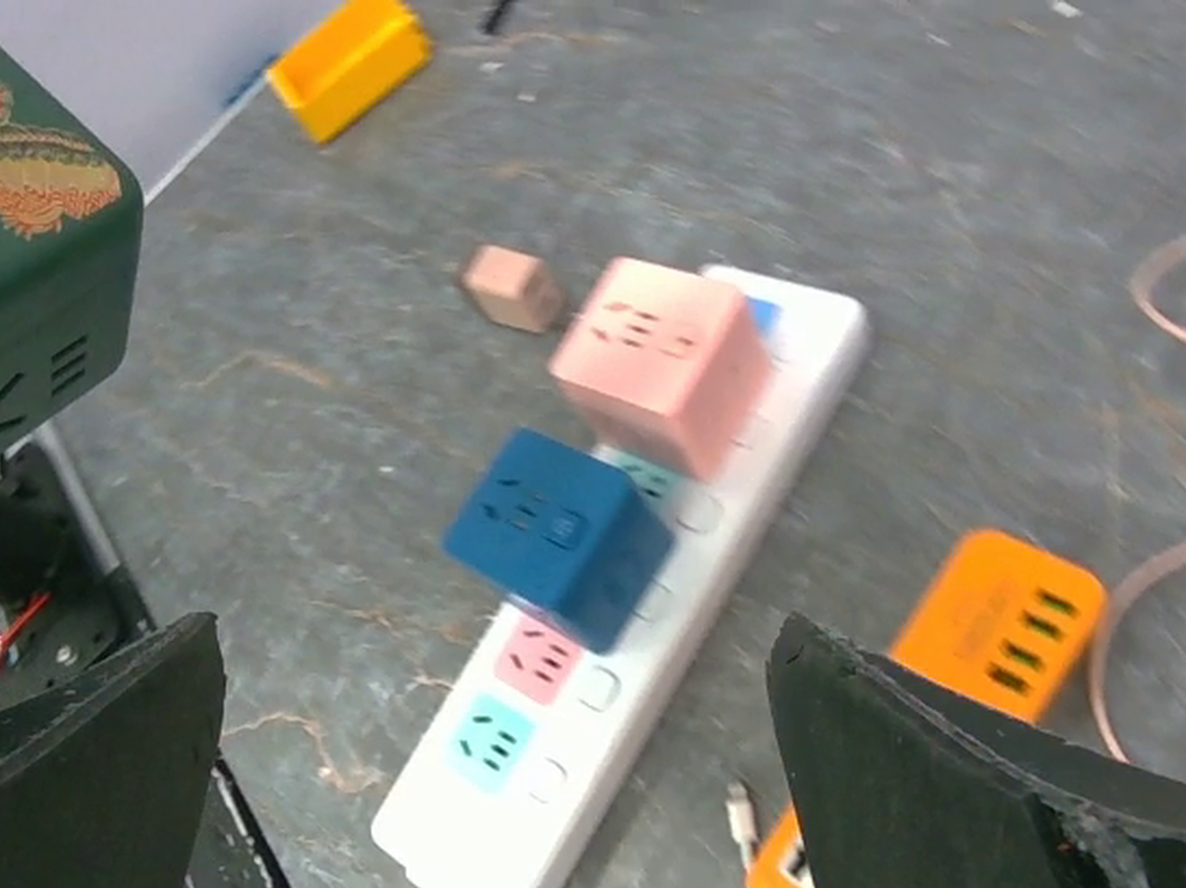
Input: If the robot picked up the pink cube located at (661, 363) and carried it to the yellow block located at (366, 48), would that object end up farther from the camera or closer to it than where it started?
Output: farther
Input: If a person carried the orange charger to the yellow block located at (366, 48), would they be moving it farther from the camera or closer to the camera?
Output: farther
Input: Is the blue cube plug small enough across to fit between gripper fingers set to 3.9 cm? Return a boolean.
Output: False
